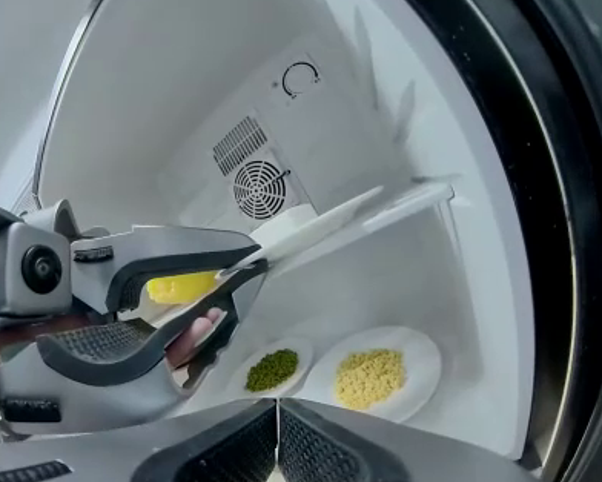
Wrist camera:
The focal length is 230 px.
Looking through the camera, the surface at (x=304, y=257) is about 14.1 cm away.
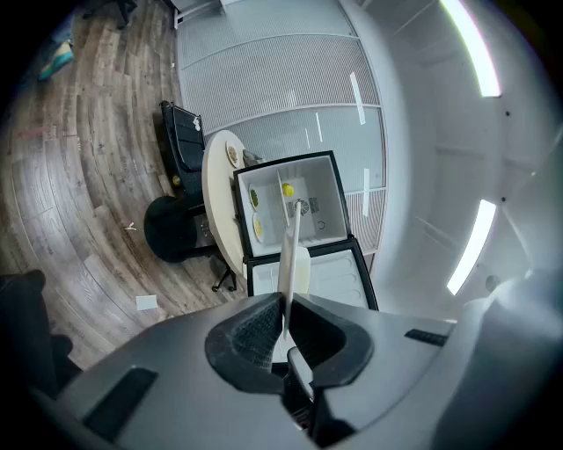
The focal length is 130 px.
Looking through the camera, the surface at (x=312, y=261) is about 47.2 cm away.
